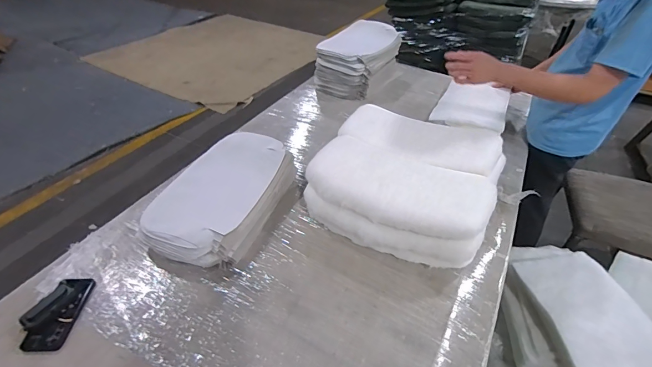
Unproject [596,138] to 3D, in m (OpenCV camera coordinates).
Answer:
(0.916, -0.151, 1.169)

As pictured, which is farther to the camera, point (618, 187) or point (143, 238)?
point (618, 187)

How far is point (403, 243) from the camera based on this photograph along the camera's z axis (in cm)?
84.3

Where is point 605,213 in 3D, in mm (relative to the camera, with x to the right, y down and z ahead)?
(1132, 122, 1398)

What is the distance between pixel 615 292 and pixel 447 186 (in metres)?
0.679

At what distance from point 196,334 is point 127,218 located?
0.442 metres

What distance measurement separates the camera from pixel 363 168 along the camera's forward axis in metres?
0.906

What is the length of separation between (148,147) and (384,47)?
185.1 centimetres

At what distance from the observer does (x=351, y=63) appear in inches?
57.13

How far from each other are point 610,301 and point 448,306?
0.601 m

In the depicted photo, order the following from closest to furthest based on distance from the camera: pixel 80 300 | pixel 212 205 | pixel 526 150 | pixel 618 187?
pixel 80 300 < pixel 212 205 < pixel 526 150 < pixel 618 187

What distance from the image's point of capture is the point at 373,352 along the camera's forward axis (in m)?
0.715

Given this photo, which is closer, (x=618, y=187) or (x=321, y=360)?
(x=321, y=360)

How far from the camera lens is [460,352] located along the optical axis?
28.79 inches

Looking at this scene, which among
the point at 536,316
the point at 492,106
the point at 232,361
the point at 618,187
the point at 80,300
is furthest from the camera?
the point at 618,187

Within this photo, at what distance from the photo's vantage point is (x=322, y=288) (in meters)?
0.830

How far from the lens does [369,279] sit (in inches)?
33.46

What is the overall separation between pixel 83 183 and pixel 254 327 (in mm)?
2025

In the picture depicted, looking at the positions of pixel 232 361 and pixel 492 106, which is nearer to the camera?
pixel 232 361

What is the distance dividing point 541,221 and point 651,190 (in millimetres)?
607

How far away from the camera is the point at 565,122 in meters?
1.170

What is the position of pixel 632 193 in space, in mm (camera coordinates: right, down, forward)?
(1401, 44, 1577)

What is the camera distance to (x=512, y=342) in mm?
1192
